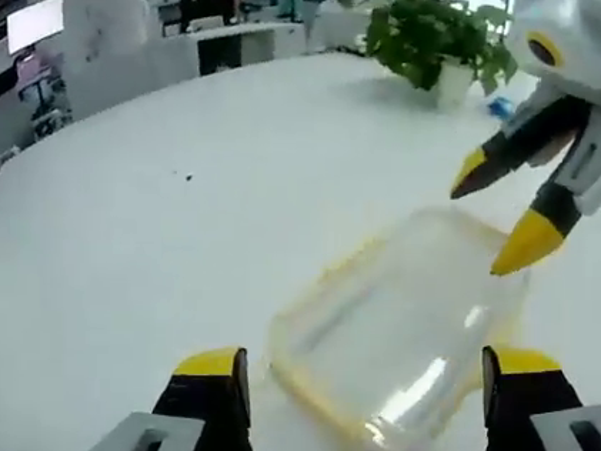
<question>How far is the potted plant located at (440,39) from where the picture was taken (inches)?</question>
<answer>The camera is 19 in from the potted plant located at (440,39).</answer>
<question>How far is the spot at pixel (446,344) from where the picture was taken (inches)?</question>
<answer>The camera is 8 in from the spot at pixel (446,344).</answer>
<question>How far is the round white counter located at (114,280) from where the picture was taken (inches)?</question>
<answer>The camera is 11 in from the round white counter located at (114,280).</answer>
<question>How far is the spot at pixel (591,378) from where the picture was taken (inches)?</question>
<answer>The camera is 6 in from the spot at pixel (591,378).</answer>
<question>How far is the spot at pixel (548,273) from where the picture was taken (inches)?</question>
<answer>The camera is 10 in from the spot at pixel (548,273).</answer>
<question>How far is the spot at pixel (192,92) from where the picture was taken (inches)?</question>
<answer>The camera is 29 in from the spot at pixel (192,92).</answer>
